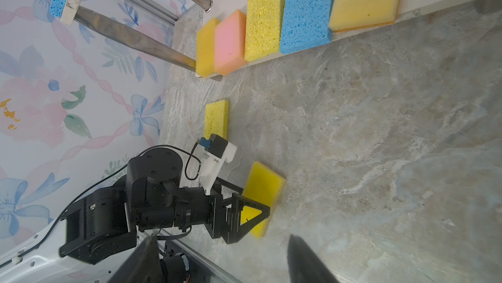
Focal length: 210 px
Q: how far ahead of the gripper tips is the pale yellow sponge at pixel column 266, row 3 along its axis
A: Close to 14.6 in.
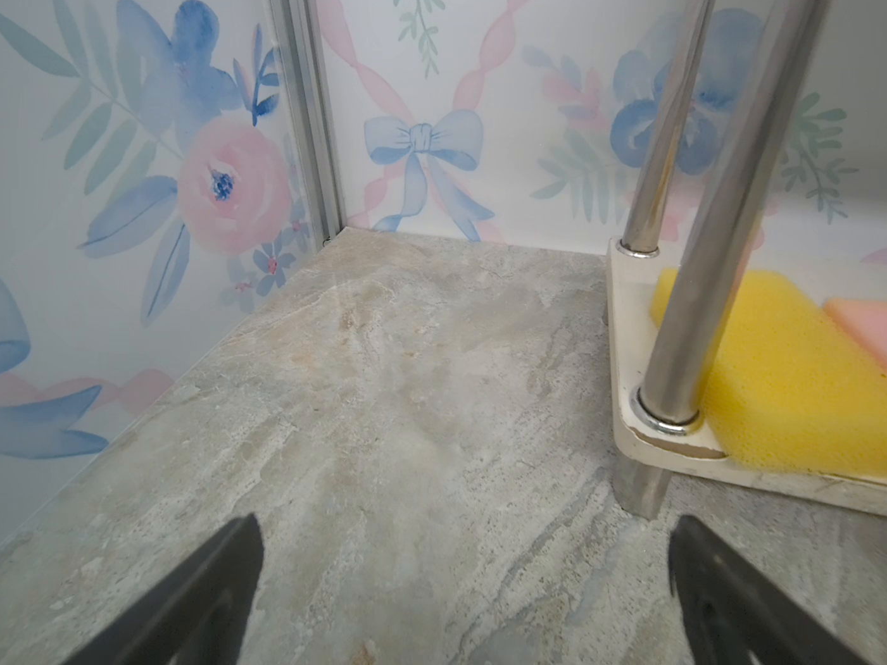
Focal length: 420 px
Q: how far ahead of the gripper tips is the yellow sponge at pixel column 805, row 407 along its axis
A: Close to 2.4 in.
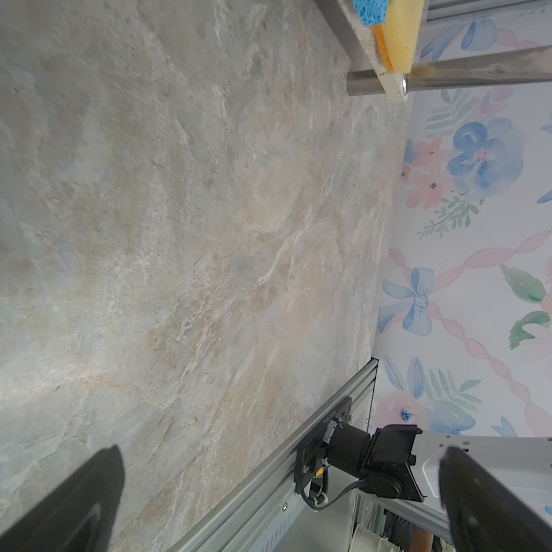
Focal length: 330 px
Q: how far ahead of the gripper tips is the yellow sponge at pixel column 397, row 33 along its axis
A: Close to 9.8 in.
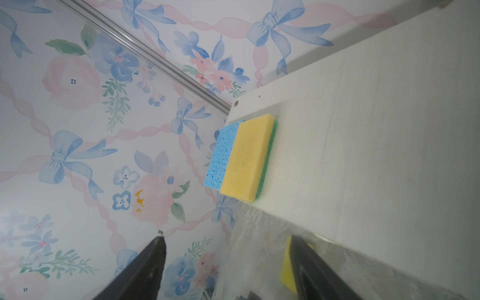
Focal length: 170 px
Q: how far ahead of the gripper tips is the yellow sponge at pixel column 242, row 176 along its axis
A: Close to 5.0 in.
